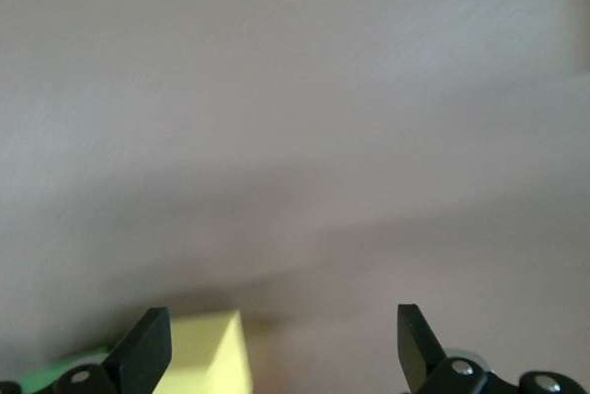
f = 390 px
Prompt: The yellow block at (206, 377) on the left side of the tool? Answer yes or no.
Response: yes

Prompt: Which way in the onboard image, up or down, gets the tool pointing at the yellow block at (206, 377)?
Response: down

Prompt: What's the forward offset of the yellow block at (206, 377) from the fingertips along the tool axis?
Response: 0.031 m

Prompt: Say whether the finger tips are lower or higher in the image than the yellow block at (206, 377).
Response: higher

